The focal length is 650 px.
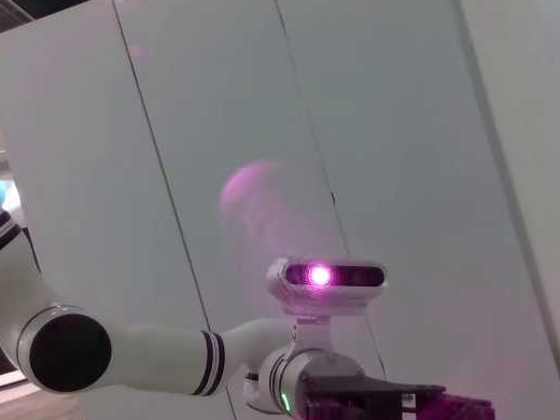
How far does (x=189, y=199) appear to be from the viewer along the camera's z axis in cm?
159.8

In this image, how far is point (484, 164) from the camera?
1.485m

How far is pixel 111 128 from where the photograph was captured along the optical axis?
1629 millimetres

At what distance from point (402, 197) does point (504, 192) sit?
22.8 cm

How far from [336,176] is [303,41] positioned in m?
0.328

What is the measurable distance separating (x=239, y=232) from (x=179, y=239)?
15.2 cm

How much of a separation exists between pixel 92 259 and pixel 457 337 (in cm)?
90.2

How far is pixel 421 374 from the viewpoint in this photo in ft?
4.936

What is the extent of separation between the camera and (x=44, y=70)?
1.657m

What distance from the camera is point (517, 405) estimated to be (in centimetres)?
146.4

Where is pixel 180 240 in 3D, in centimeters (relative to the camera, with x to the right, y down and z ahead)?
(-24.4, 7.5, 160.1)

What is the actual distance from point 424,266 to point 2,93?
112.7 centimetres

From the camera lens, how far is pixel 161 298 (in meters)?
1.606

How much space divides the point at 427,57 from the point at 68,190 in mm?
926

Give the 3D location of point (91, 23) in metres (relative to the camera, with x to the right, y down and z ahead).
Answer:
(-0.465, -0.460, 1.640)

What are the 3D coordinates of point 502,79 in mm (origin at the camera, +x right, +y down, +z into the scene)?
(459, -270, 1349)

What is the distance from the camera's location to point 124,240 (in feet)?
5.321

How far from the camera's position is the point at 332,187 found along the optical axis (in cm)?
154.3
